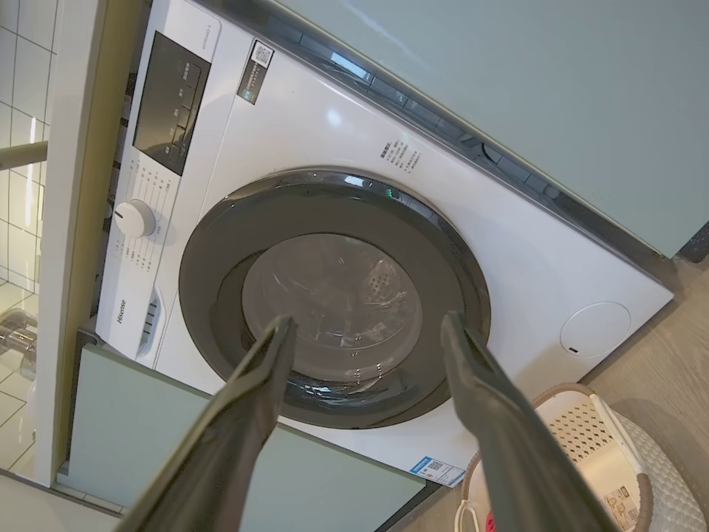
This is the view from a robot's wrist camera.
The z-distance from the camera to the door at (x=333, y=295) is fifty-eight centimetres.
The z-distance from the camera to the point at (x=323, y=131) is forty-six centimetres.
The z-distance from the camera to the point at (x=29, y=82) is ninety-one centimetres.
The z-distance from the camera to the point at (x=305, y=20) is forty-one centimetres.
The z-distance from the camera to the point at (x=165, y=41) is forty-three centimetres.
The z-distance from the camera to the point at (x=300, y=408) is sixty-five centimetres.
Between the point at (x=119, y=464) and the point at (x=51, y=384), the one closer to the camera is the point at (x=51, y=384).
